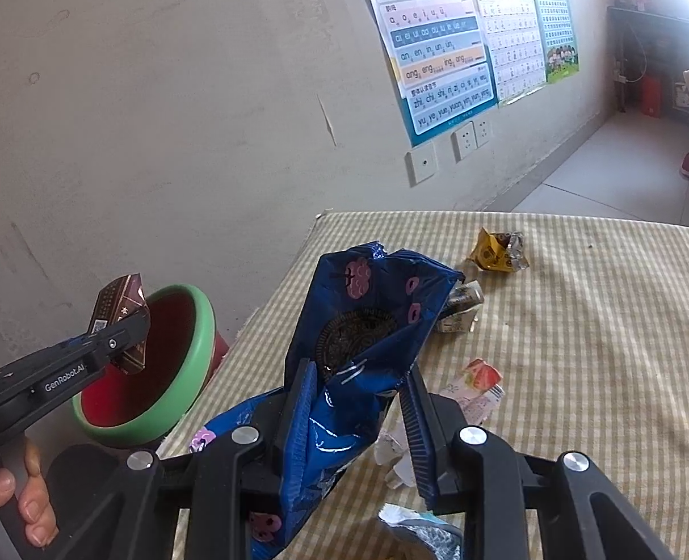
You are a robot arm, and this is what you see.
Along the camera's viewing axis, the spot at x=382, y=404 is 10.4 cm out.
The spot at x=312, y=95 is at a depth of 59.9 cm.
The depth of the spot at x=591, y=311 is 25.7 cm.
Checking the spot at x=145, y=259 against the spot at x=106, y=412, the farther from the camera turns out to be the spot at x=145, y=259.
From the viewpoint of this photo, the spot at x=213, y=69 is 47.7 cm away.
